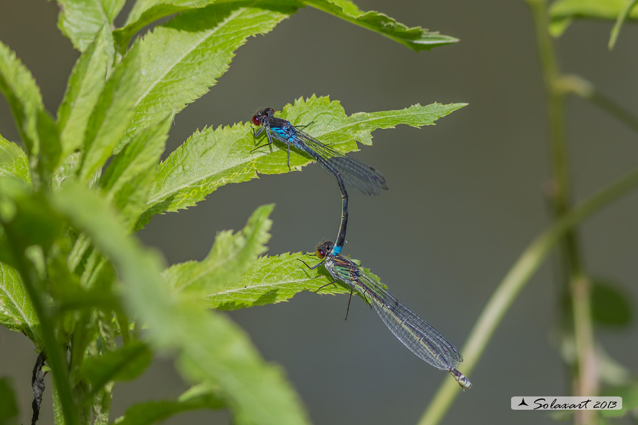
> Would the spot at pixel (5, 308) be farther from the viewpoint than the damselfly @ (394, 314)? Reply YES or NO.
NO
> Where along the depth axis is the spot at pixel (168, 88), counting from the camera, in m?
0.071
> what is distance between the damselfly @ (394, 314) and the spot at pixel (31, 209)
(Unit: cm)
7.6
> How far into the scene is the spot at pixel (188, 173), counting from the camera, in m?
0.070
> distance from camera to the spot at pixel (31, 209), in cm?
5.6
